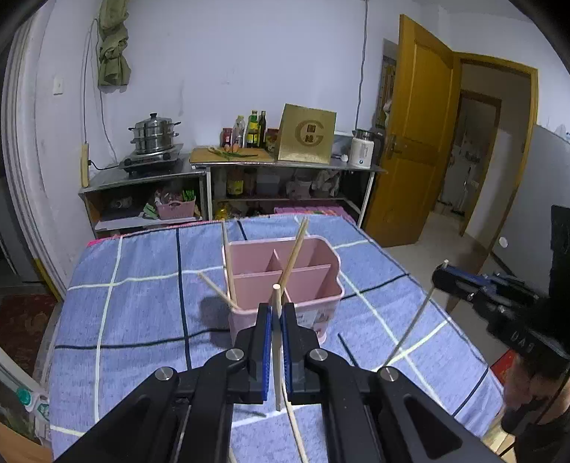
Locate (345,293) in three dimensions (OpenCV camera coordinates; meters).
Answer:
(0.121, 0.121, 0.428)

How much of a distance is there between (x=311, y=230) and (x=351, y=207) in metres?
1.123

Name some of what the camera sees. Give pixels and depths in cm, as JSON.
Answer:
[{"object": "pink divided plastic caddy", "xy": [310, 287], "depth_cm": 31.6}, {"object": "blue checked cloth", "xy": [132, 317], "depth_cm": 31.0}]

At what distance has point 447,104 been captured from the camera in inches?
51.34

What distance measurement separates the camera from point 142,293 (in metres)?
0.361

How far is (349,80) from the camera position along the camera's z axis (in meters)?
1.416

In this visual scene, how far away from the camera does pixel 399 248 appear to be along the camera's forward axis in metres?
1.956

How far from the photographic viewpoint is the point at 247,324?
254mm

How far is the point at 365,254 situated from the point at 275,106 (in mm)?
1294

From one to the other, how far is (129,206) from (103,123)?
63.1cm

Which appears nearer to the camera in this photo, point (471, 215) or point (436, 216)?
point (471, 215)

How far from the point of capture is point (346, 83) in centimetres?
142.8

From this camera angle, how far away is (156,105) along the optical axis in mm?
1165

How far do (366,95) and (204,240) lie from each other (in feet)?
5.621

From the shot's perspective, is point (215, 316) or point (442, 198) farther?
point (442, 198)

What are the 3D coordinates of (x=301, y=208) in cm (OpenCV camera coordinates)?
(12.0, -16.1, 161.3)

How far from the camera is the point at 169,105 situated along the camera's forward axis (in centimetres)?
119.8

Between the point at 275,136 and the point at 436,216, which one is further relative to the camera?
the point at 436,216
